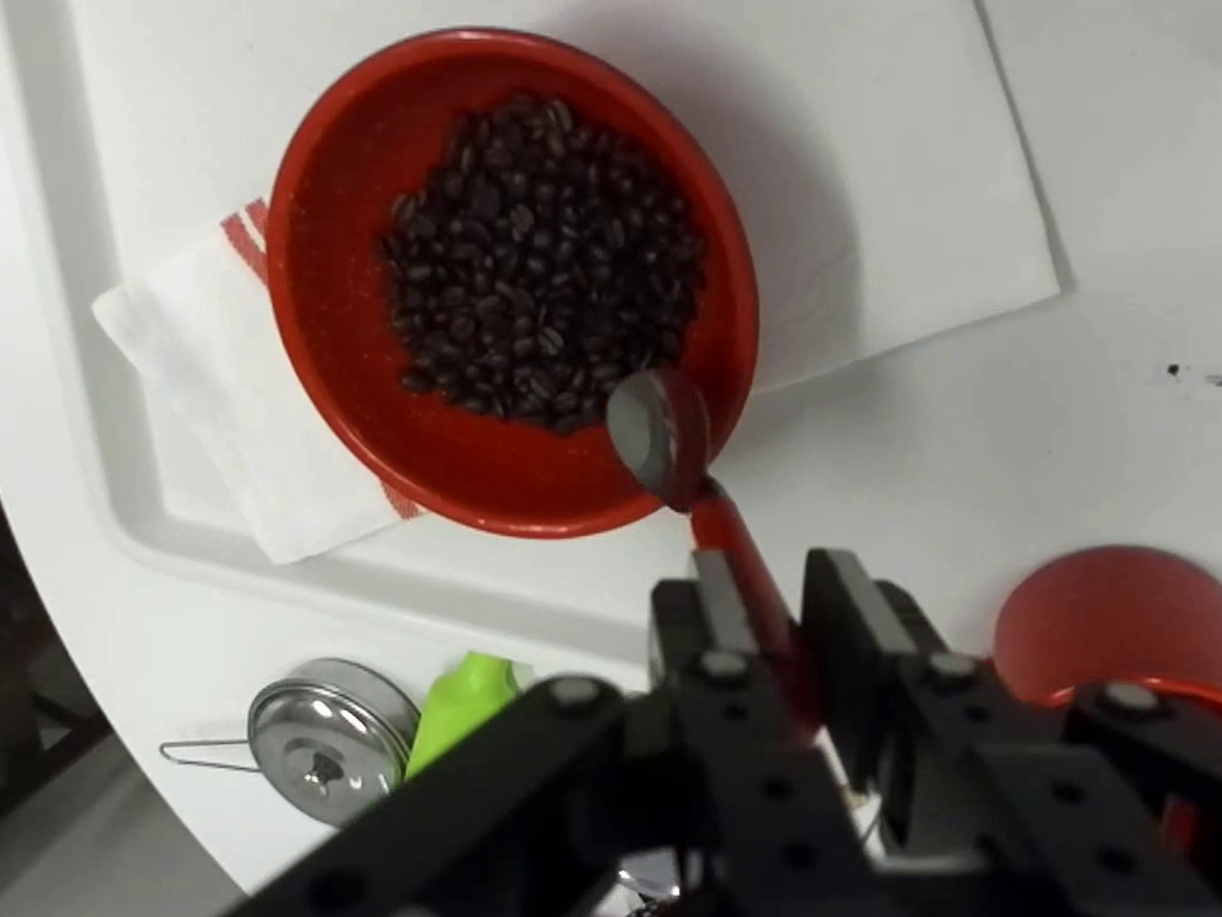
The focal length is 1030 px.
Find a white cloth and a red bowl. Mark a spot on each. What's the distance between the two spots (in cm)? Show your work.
White cloth: pixel (189, 314), depth ≈ 41.9 cm
Red bowl: pixel (513, 480), depth ≈ 36.8 cm
Difference across the image ≈ 15.1 cm
Depth difference = 41.9 - 36.8 = 5.1 cm
Total distance = √(difference across the image² + depth difference²) = √(15.1² + 5.1²) = 15.9 cm
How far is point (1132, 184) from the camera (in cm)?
29.6
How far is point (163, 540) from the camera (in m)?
0.483
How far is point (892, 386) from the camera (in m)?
0.348
